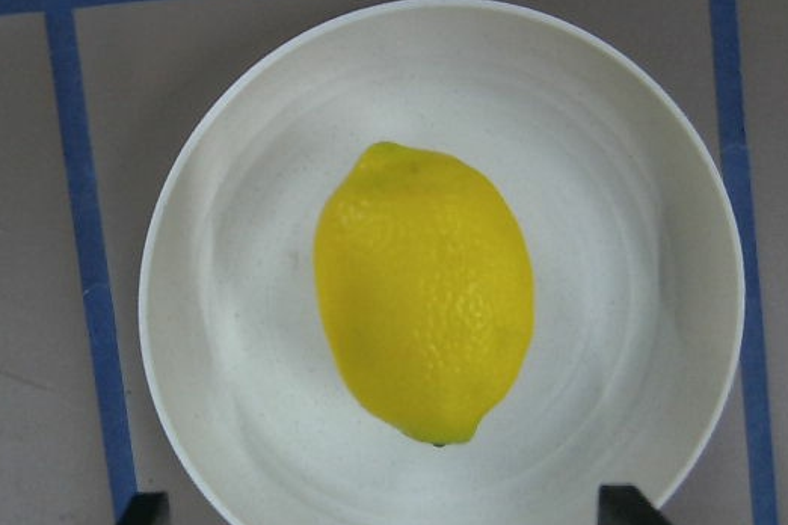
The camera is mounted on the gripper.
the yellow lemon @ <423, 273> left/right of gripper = Right.
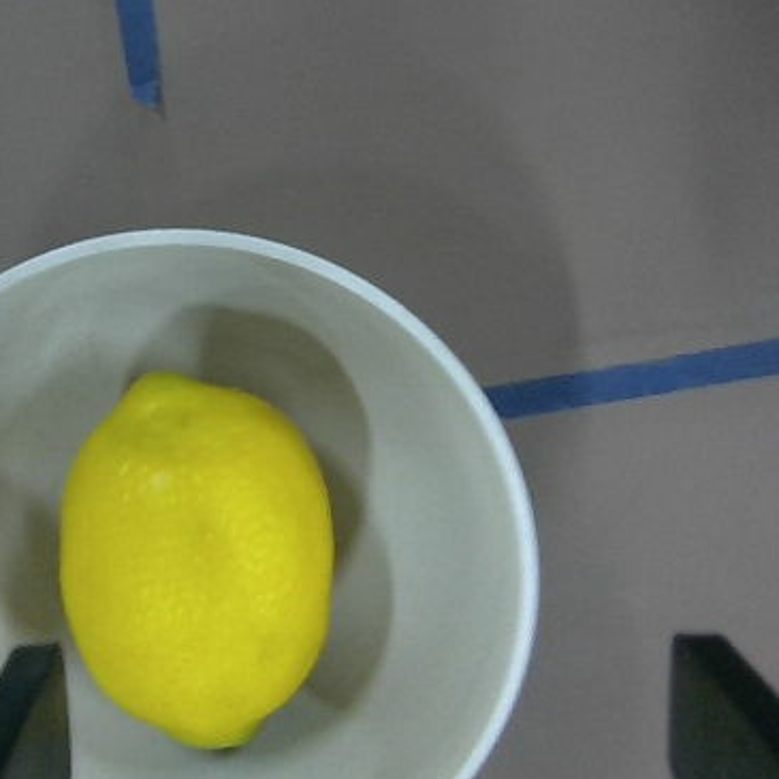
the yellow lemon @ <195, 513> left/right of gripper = Left.
